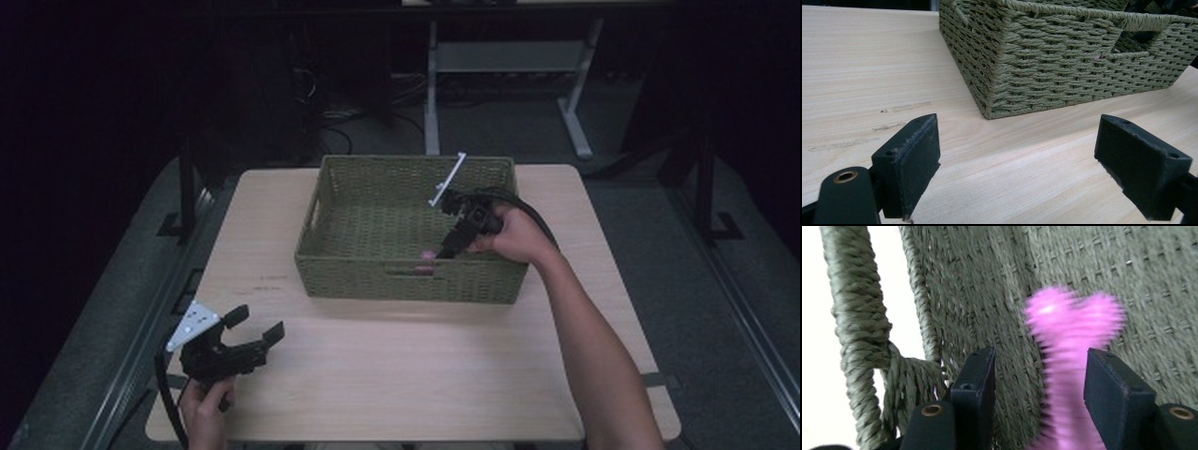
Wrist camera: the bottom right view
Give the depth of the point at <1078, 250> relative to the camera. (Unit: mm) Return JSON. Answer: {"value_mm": 175}
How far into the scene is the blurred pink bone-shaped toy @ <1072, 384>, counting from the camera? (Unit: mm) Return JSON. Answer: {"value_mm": 126}
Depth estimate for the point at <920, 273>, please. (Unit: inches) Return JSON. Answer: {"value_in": 4.9}
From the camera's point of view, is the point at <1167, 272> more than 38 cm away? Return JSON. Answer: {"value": false}
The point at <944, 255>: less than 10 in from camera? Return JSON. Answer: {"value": true}
